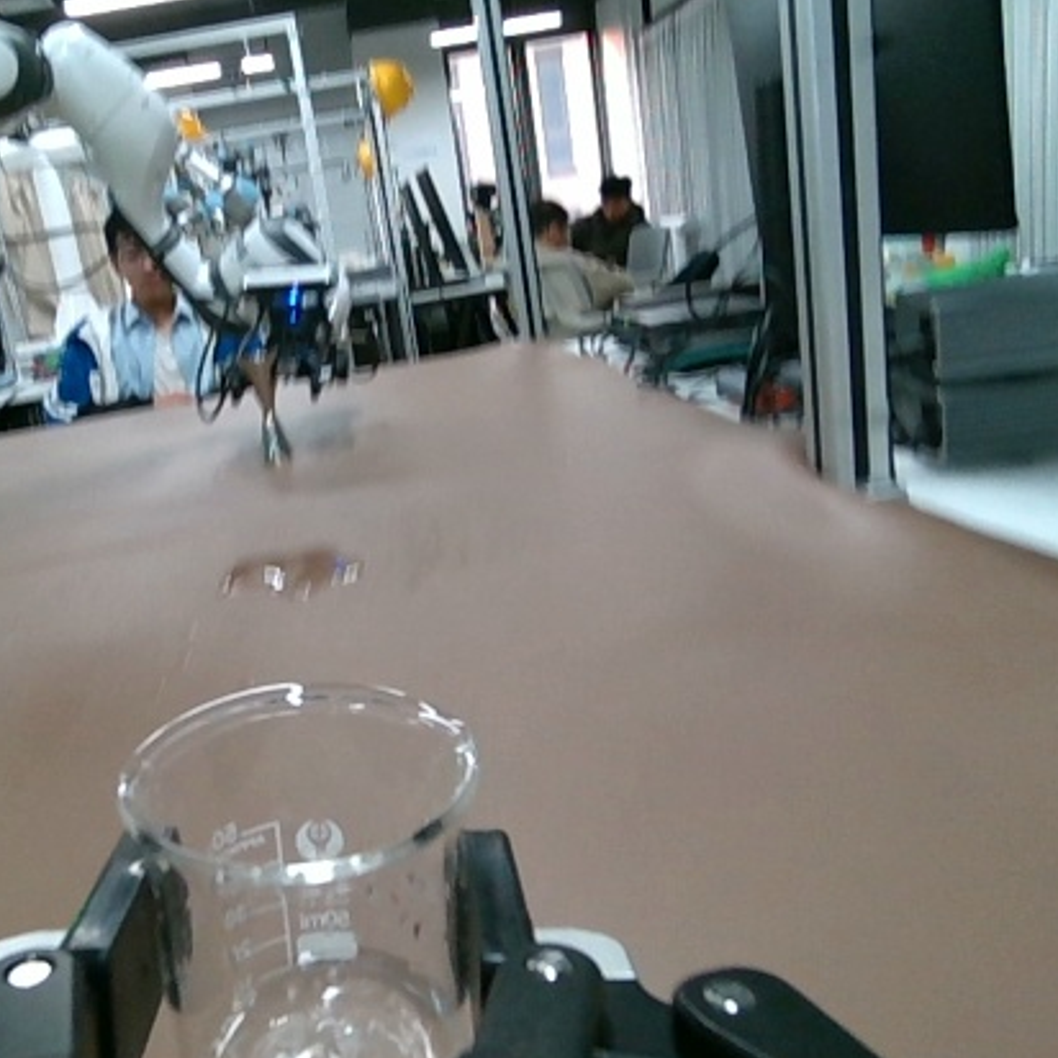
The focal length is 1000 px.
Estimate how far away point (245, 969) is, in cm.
13.4
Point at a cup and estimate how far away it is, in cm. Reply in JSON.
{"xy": [294, 810], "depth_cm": 16.8}
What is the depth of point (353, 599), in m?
0.631
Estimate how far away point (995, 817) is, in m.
0.321
